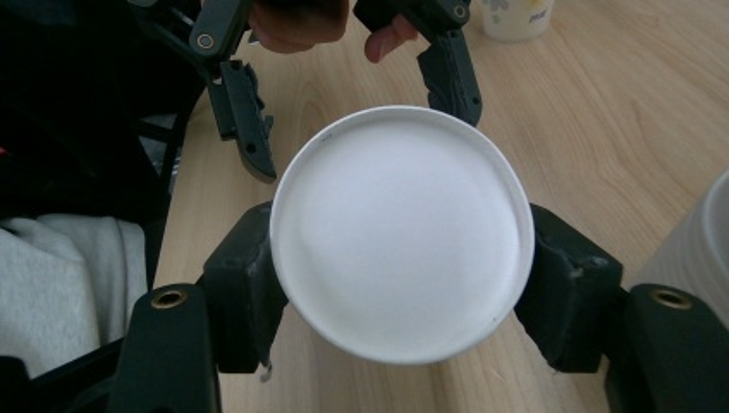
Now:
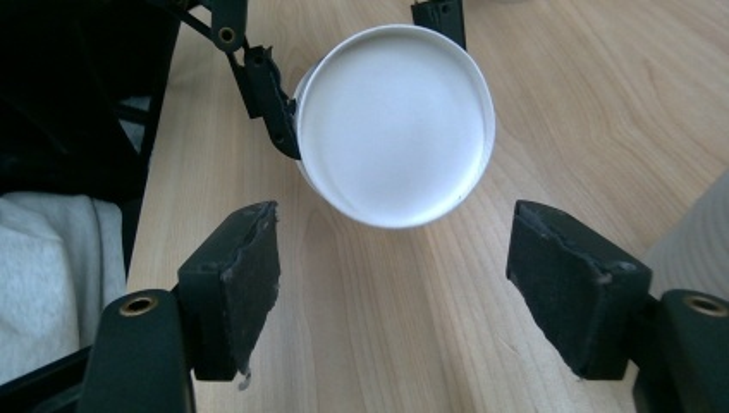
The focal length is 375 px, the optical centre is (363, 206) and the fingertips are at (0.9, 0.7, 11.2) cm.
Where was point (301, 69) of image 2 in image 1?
[313, 105]
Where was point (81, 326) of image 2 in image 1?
[103, 342]
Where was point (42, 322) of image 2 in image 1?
[61, 345]
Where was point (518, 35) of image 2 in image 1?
[515, 74]
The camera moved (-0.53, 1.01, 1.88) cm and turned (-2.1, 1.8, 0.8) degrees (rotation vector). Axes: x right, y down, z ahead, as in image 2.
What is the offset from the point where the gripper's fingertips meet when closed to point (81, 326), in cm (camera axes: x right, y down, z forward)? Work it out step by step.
Match in image 1: (103, 342)
Lens distortion: small, but the point shifts too little to triangulate reliably
Estimated depth ≈ 23.7 cm
Right of the camera ≈ -18.0 cm
Down from the camera ≈ 7.7 cm
Offset = (right, down, depth) - fingertips = (-18.0, 7.7, 23.7) - (0.9, 0.7, 11.2) = (-18.9, 7.0, 12.5) cm
If I closed now, would that point be between the fingertips? no
